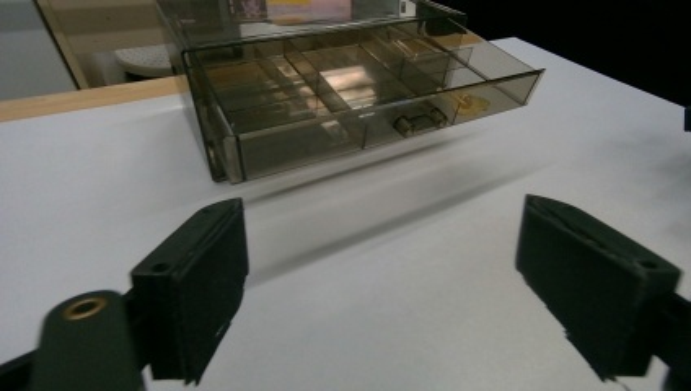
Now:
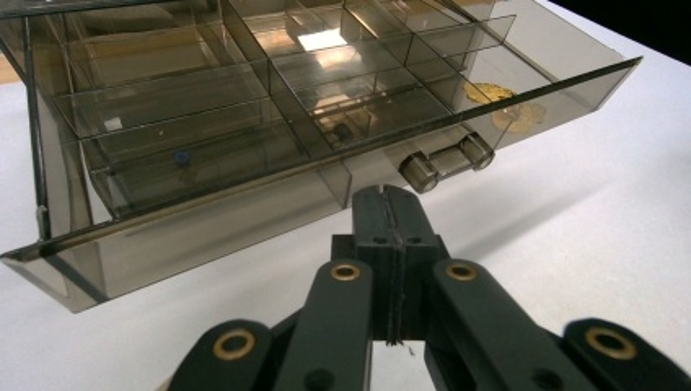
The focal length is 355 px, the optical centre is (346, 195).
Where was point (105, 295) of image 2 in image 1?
[245, 176]
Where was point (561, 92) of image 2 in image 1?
[489, 88]
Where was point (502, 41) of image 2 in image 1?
[466, 64]
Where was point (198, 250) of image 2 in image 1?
[290, 160]
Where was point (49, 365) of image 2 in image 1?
hidden
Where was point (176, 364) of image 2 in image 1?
[261, 254]
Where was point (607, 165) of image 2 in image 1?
[554, 152]
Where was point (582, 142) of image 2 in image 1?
[541, 140]
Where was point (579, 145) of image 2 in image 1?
[538, 142]
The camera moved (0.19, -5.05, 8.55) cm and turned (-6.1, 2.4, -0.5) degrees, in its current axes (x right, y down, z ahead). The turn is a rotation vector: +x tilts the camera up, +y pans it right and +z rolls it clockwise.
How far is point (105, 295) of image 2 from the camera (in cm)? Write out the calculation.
Match in image 1: (245, 176)
Lens distortion: small
Corrected for the turn = (245, 176) rotated by (6.1, -2.4, 0.5) degrees = (228, 136)
Shift in y = 136 - 295 = -159 px
Pixels from centre = 136 - 195 = -59 px
Depth = (focal length * move down - pixels from centre * move ahead) / shift = (355 * (-5.05) - (-59) * 8.55) / (-159) = (-1792.75 - (-504.45)) / (-159) = -1288.3 / (-159) = 8.1 cm
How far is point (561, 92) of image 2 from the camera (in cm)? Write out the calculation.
Match in image 1: (489, 88)
Lens distortion: small
Corrected for the turn = (489, 88) rotated by (6.1, -2.4, 0.5) degrees = (478, 49)
Shift in x = 478 - 561 = -83 px
Pixels from centre = 478 - 346 = 132 px
Depth = (focal length * move right - pixels from centre * move ahead) / shift = (355 * 0.19 - 132 * 8.55) / (-83) = (67.45 - 1128.6) / (-83) = -1061.15 / (-83) = 12.8 cm
